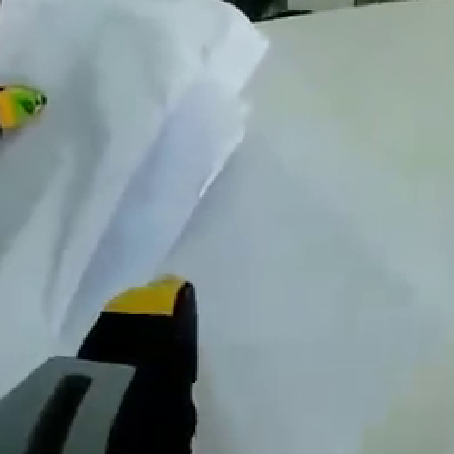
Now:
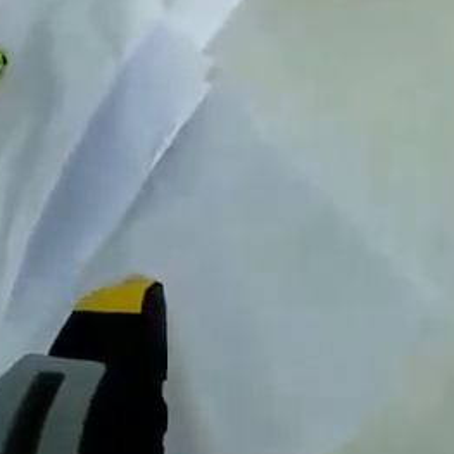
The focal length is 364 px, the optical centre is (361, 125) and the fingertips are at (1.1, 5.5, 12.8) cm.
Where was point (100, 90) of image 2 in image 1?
[147, 135]
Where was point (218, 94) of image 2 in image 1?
[250, 130]
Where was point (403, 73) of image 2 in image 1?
[418, 104]
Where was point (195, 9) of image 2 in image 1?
[225, 57]
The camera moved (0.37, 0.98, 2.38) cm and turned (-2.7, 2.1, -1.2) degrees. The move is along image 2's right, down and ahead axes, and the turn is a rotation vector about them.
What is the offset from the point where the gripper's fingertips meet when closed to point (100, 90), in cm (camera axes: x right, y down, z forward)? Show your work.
Match in image 1: (147, 135)
Lens distortion: too large to triangulate
Estimated depth ≈ 13.6 cm
Right of the camera ≈ -12.0 cm
Down from the camera ≈ -1.6 cm
Offset = (right, down, depth) - fingertips = (-12.0, -1.6, 13.6) - (1.1, 5.5, 12.8) = (-13.1, -7.1, 0.8) cm
Between the fingers? no
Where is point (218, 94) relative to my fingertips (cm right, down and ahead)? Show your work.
Match in image 1: (250, 130)
Lens distortion: too large to triangulate
Estimated depth ≈ 24.9 cm
Right of the camera ≈ -10.4 cm
Down from the camera ≈ -2.3 cm
Offset = (right, down, depth) - fingertips = (-10.4, -2.3, 24.9) - (1.1, 5.5, 12.8) = (-11.5, -7.8, 12.1) cm
Between the fingers? no
